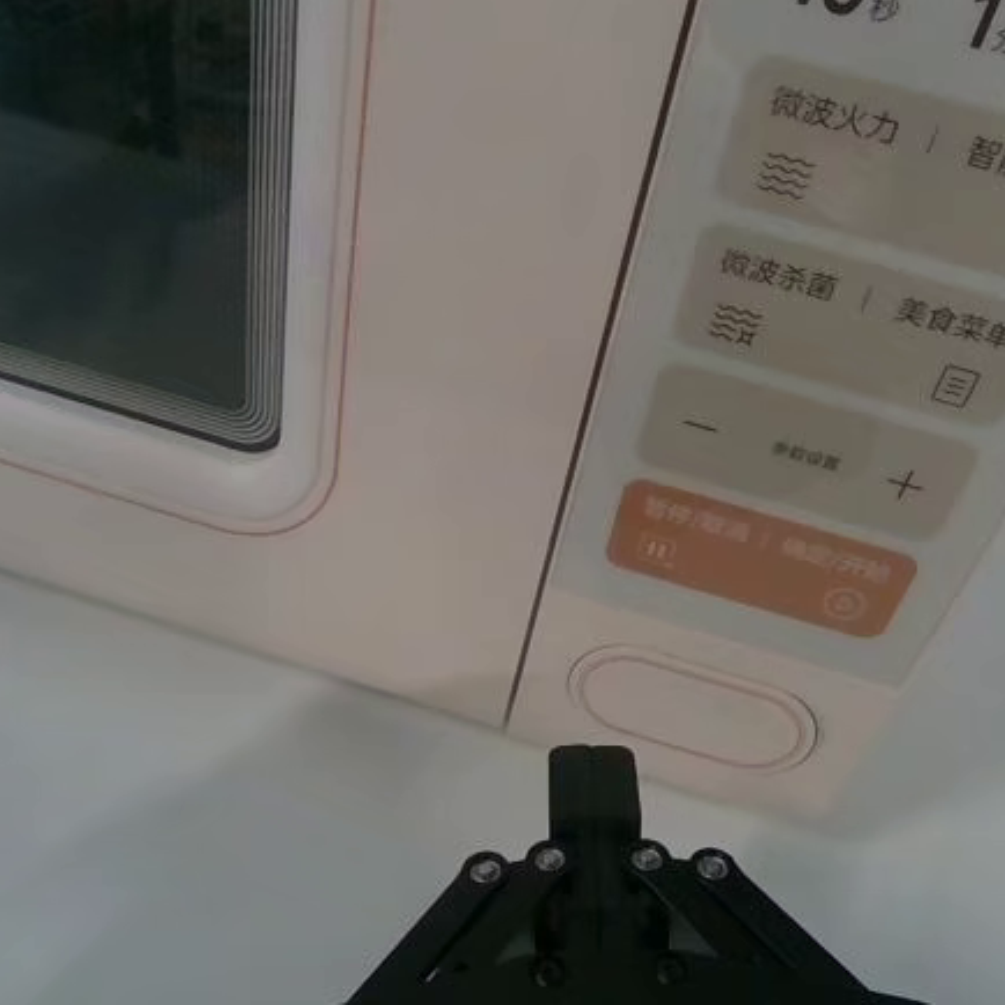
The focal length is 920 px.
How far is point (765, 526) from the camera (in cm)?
17.9
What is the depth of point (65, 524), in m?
0.226
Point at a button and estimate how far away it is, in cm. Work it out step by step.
Location: (656, 698)
Edge pixels: (570, 672), (814, 747)
Span in the image = sqrt((814 - 570)^2 + (747 - 672)^2) = 255 px
Actual span: about 5.8 cm
Distance = focal length * actual span / span in the image = 920 * 5.8 / 255 = 20.9 cm
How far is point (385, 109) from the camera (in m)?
0.154
